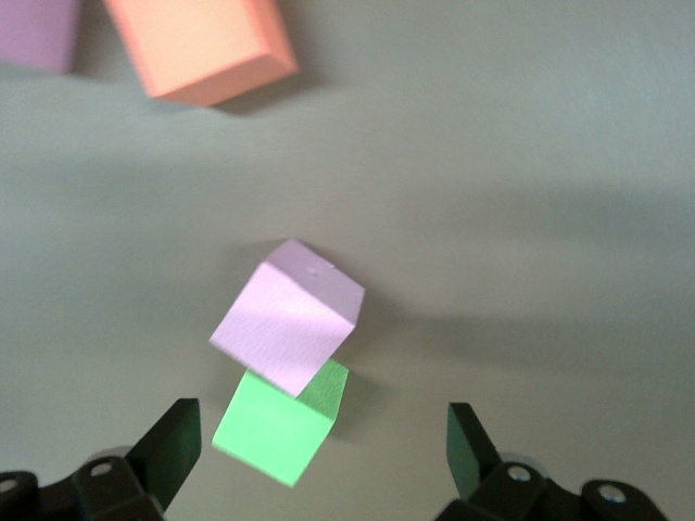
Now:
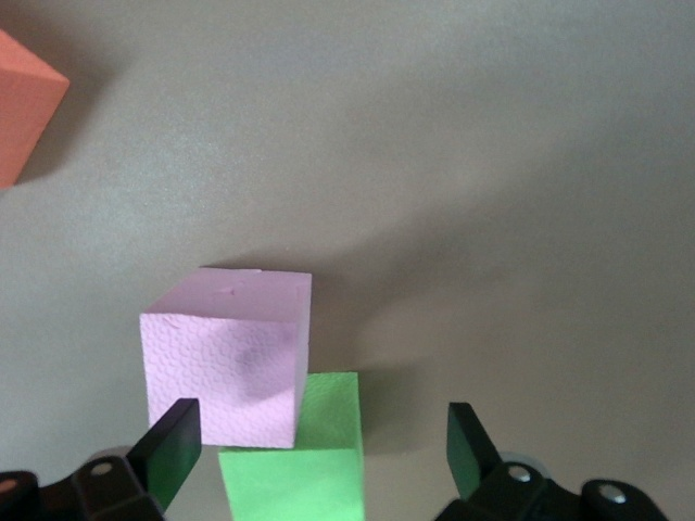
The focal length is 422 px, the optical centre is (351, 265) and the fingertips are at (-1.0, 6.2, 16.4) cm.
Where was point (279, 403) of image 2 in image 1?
[308, 366]
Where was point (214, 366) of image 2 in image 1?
[283, 319]
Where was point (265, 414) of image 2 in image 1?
[294, 367]
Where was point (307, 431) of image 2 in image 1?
[307, 392]
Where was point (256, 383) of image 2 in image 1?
[302, 345]
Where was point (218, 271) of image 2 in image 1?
[306, 250]
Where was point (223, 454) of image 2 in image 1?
[247, 376]
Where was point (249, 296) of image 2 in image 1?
[325, 285]
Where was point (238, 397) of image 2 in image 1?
[285, 346]
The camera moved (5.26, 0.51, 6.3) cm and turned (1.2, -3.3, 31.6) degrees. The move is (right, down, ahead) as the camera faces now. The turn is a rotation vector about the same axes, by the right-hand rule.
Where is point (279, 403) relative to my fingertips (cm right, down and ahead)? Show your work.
In image 1: (308, 366)
Lens distortion: small
With the camera's turn undone = (308, 366) rotated by (-1.2, 3.3, -31.6) degrees = (393, 376)
Shift in x = 393 − 279 = 114 px
Pixels from centre = 393 − 351 = 42 px
Depth = (focal length × move right − pixels from centre × move ahead) / shift = (422 × 5.26 − 42 × 6.3) / 114 = (2219.72 − 264.6) / 114 = 1955.12 / 114 = 17.2 cm
Right of the camera = (x − centre x) × depth / focal length = (279 − 351) × 17.2 / 422 = -2.9 cm
Down from the camera = (y − centre y) × depth / focal length = (403 − 265) × 17.2 / 422 = 5.6 cm
From the fingertips = (right, down, depth) − fingertips = (-2.9, 5.6, 17.2) − (-1.0, 6.2, 16.4) = (-1.9, -0.6, 0.8) cm
Between the fingers? maybe
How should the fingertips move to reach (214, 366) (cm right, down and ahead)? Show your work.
In image 1: (283, 319)
Lens distortion: small
With the camera's turn undone = (283, 319) rotated by (-1.2, 3.3, -31.6) degrees = (347, 348)
Shift in x = 347 − 214 = 133 px
Pixels from centre = 347 − 351 = -4 px
Depth = (focal length × move right − pixels from centre × move ahead) / shift = (422 × 5.26 − (-4) × 6.3) / 133 = (2219.72 − (-25.2)) / 133 = 2244.92 / 133 = 16.9 cm
Right of the camera = (x − centre x) × depth / focal length = (214 − 351) × 16.9 / 422 = -5.5 cm
Down from the camera = (y − centre y) × depth / focal length = (366 − 265) × 16.9 / 422 = 4.0 cm
From the fingertips = (right, down, depth) − fingertips = (-5.5, 4.0, 16.9) − (-1.0, 6.2, 16.4) = (-4.5, -2.2, 0.5) cm
Between the fingers? no
